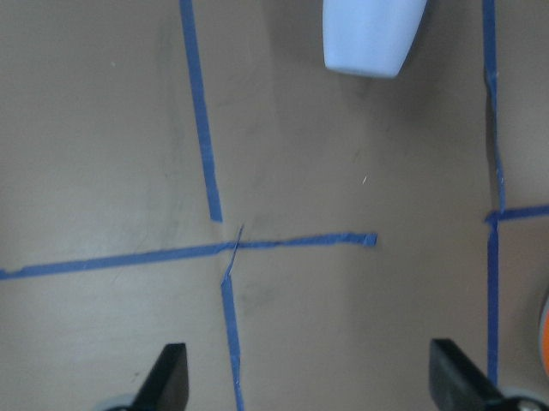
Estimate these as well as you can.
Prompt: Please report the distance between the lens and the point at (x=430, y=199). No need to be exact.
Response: 35 cm

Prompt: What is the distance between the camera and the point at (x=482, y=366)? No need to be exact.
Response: 38 cm

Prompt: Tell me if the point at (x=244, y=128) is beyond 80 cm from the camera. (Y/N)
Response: N

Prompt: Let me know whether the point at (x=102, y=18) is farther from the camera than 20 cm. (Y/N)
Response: Y

